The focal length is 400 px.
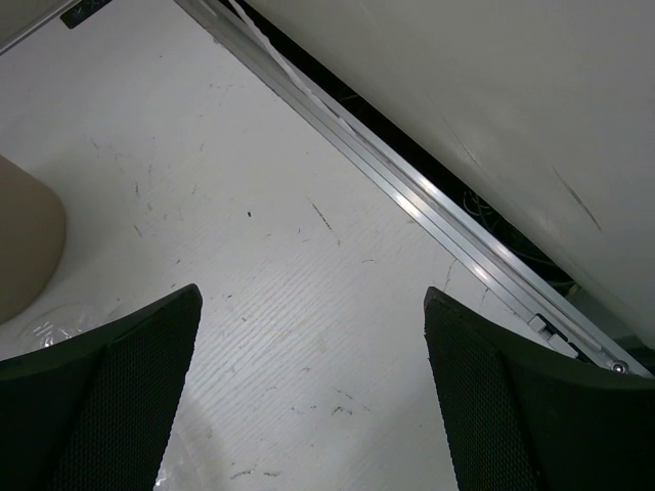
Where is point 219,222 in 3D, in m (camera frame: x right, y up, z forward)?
(-0.097, 0.026, 0.360)

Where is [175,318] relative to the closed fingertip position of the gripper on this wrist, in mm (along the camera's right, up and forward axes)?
(-41, -4, -25)

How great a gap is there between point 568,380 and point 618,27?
17.7 centimetres

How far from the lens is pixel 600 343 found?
292mm

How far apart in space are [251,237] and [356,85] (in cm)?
19.0

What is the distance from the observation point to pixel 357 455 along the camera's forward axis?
28.3 centimetres

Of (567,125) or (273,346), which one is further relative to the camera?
(273,346)

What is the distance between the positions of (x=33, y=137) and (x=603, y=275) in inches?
21.94

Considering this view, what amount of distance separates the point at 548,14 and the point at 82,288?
15.64 inches

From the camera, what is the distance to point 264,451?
11.52 inches

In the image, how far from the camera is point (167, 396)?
11.9 cm

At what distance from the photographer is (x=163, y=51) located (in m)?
0.44

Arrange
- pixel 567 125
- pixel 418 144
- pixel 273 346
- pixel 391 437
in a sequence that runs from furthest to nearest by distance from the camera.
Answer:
pixel 418 144 > pixel 273 346 > pixel 391 437 > pixel 567 125

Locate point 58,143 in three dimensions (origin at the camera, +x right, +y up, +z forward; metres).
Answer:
(-0.286, 0.115, 0.421)

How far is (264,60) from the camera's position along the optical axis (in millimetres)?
438

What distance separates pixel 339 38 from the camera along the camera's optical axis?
1.223 ft

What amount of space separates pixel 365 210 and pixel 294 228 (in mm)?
64

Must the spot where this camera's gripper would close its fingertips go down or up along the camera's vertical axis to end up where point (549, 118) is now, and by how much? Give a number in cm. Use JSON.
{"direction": "up", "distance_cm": 9.5}

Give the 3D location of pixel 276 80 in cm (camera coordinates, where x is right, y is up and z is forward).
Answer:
(-5.4, 18.0, 41.9)

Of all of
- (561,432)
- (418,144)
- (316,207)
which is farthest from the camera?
(418,144)

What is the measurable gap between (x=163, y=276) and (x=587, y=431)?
34.7 centimetres

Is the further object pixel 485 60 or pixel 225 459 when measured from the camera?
pixel 225 459

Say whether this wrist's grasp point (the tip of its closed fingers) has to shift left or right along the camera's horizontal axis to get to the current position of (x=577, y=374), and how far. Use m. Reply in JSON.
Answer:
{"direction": "right", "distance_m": 0.051}

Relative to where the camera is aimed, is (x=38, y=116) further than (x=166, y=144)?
Yes

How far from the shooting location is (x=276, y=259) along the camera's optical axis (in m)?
0.34

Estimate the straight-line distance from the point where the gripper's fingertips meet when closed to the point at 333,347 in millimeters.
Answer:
171

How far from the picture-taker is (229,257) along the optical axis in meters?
0.35
